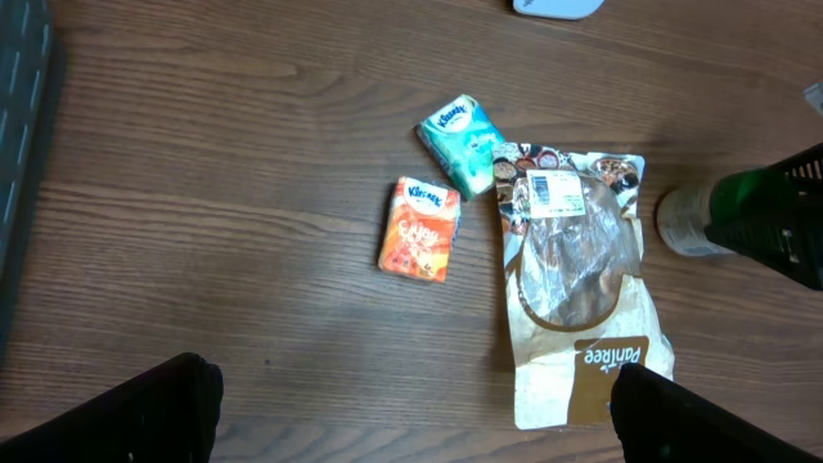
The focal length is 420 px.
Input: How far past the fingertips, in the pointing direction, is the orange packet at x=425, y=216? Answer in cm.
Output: Counting only the direction the gripper points, the orange packet at x=425, y=216 is ahead of the jaw tips by 22.2 cm.
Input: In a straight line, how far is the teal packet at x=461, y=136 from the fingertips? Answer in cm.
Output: The straight-line distance between the gripper tips and the teal packet at x=461, y=136 is 27.0 cm.
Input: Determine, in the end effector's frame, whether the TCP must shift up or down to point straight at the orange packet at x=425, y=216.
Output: To aim directly at the orange packet at x=425, y=216, the end effector must shift, in its own frame, down.
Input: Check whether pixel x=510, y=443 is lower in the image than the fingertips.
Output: Yes.
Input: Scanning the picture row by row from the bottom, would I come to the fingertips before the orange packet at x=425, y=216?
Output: Yes.
